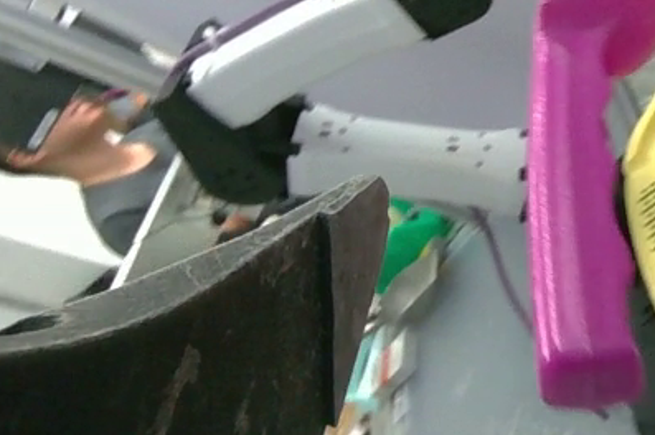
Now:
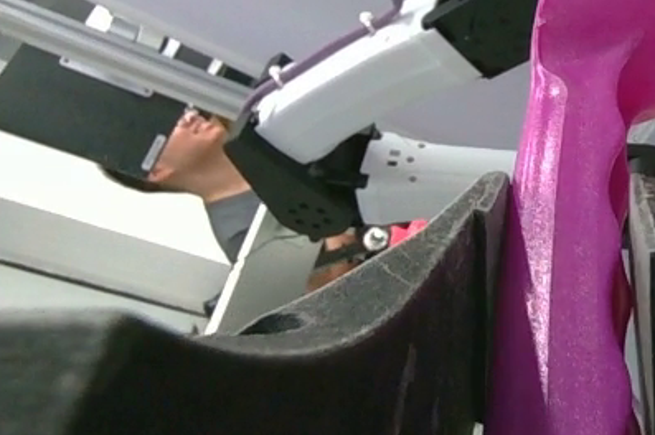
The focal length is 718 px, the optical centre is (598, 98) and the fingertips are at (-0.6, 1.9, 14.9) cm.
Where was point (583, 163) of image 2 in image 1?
[579, 122]
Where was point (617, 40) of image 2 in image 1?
[602, 21]
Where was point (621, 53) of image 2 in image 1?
[604, 31]
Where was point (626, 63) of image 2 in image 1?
[607, 40]
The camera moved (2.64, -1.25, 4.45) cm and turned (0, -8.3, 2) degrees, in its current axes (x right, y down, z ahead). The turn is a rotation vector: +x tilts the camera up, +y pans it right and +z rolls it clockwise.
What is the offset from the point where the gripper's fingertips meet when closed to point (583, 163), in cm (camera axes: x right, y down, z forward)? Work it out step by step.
Same point in image 1: (579, 122)
Lens distortion: small
Without the rotation = (579, 122) rotated by (0, 8.3, -2) degrees = (684, 121)
Shift in x = 684 - 583 = 101 px
Pixels from centre = 684 - 598 = 86 px
Depth = (focal length * move right - pixels from centre * move ahead) / shift = (718 * 2.64 - 86 * 4.45) / 101 = (1895.52 - 382.7) / 101 = 1512.82 / 101 = 15.0 cm
Right of the camera = (x - centre x) * depth / focal length = (583 - 598) * 15.0 / 718 = -0.3 cm
Down from the camera = (y - centre y) * depth / focal length = (163 - 98) * 15.0 / 718 = 1.4 cm
Offset = (right, down, depth) - fingertips = (-0.3, 1.4, 15.0) - (-0.6, 1.9, 14.9) = (0.3, -0.5, 0.1) cm
Between the fingers? yes
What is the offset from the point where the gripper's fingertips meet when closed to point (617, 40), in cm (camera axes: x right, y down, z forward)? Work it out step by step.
Same point in image 1: (602, 21)
Lens distortion: small
Without the rotation = (602, 21) rotated by (0, 8.3, -2) degrees = (704, 18)
Shift in x = 704 - 617 = 87 px
Pixels from centre = 704 - 598 = 106 px
Depth = (focal length * move right - pixels from centre * move ahead) / shift = (718 * 2.64 - 106 * 4.45) / 87 = (1895.52 - 471.7) / 87 = 1423.82 / 87 = 16.4 cm
Right of the camera = (x - centre x) * depth / focal length = (617 - 598) * 16.4 / 718 = 0.4 cm
Down from the camera = (y - centre y) * depth / focal length = (40 - 98) * 16.4 / 718 = -1.3 cm
Offset = (right, down, depth) - fingertips = (0.4, -1.3, 16.4) - (-0.6, 1.9, 14.9) = (1.0, -3.2, 1.5) cm
Between the fingers? no
